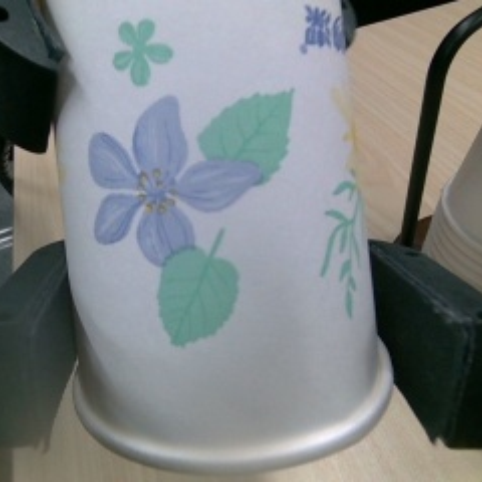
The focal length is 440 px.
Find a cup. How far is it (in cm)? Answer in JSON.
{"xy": [231, 380], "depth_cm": 5.8}
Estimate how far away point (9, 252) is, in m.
1.326
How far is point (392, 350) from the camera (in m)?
0.077
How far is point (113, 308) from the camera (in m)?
0.061
